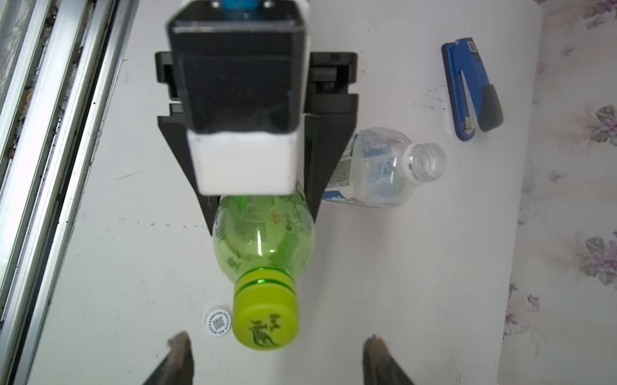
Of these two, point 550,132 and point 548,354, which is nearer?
point 548,354

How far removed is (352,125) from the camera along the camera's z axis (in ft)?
0.498

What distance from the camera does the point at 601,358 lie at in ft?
1.654

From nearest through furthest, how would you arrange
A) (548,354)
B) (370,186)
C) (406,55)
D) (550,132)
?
(370,186) → (406,55) → (548,354) → (550,132)

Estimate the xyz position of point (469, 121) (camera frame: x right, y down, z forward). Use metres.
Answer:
(0.265, -0.111, 0.516)

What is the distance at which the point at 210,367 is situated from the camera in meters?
0.330

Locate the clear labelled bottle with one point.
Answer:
(378, 172)

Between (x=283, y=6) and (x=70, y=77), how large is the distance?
12.99 inches

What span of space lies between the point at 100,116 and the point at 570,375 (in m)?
0.785

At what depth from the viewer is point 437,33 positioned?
0.519m

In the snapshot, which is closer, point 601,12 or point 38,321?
point 38,321

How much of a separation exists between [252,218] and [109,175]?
0.779ft

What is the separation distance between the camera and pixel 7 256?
0.799ft

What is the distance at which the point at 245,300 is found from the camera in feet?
0.400

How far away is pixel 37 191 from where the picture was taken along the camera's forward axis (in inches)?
10.17

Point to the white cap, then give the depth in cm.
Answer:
(218, 324), 33.4 cm

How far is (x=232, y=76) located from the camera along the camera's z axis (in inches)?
2.58

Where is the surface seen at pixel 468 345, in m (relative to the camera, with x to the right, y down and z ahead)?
(0.271, 0.247, 0.533)

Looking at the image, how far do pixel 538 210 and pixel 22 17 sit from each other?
820 mm
